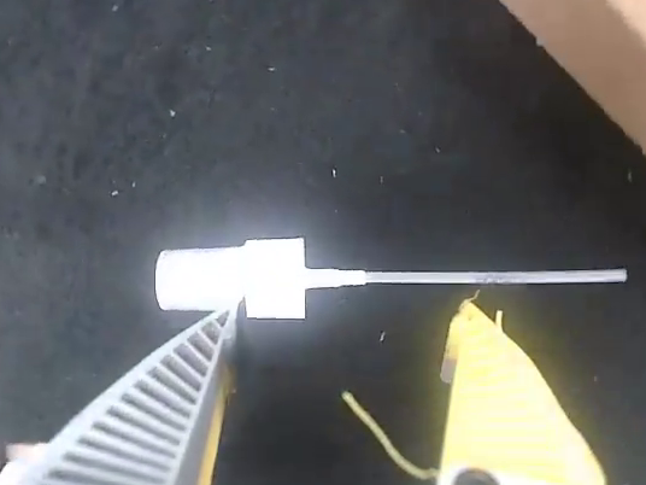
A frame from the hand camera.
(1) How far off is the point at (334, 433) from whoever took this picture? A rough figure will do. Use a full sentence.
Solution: The z-distance from the camera to the point at (334, 433) is 0.20 meters.
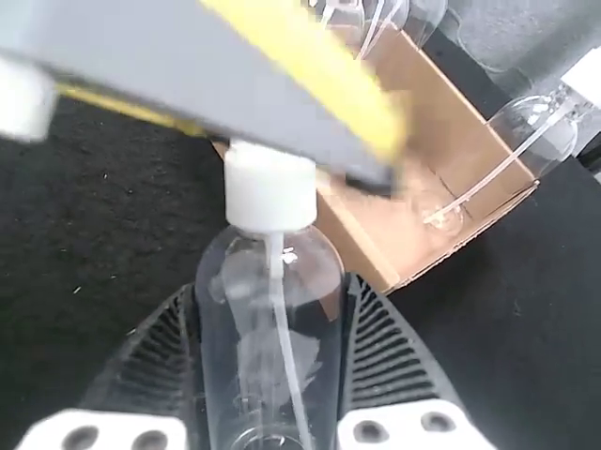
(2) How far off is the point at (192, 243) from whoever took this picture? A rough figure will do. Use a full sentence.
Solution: The z-distance from the camera to the point at (192, 243) is 0.20 meters.
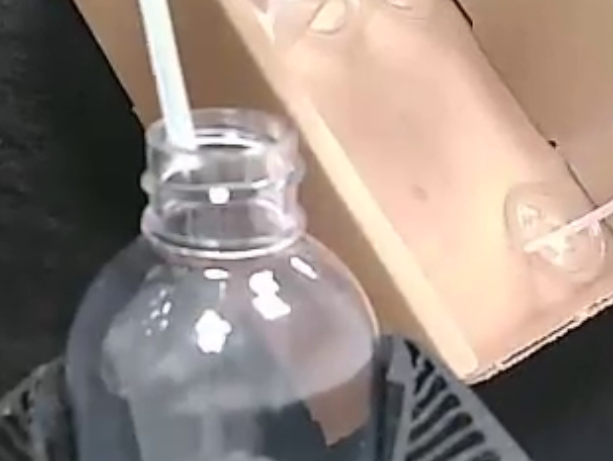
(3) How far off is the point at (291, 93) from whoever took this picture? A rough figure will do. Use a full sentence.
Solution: The z-distance from the camera to the point at (291, 93) is 0.18 meters.
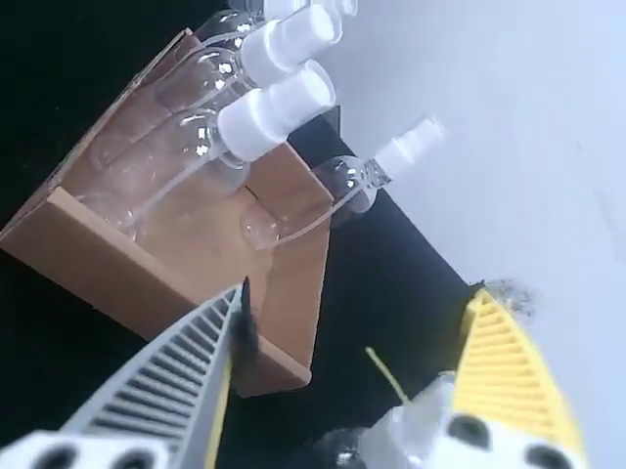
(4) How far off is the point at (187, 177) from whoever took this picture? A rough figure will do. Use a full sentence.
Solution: The z-distance from the camera to the point at (187, 177) is 0.19 meters.
